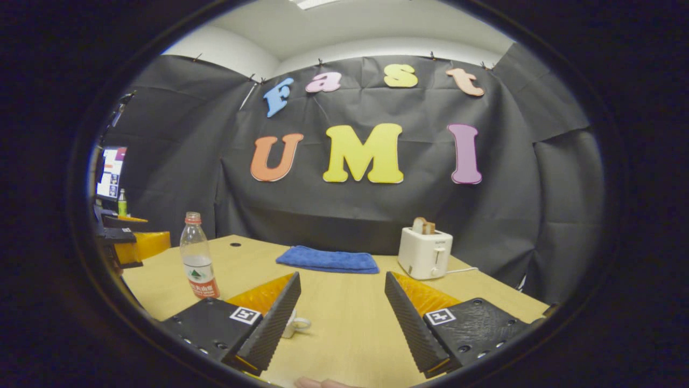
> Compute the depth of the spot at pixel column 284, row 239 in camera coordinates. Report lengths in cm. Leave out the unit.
79
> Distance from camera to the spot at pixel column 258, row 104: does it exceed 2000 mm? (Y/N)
N
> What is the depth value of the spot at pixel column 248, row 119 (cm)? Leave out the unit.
92
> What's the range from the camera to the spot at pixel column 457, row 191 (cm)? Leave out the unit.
60
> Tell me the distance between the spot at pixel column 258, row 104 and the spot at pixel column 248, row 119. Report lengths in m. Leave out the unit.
0.16
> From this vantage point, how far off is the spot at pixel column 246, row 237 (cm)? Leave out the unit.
82
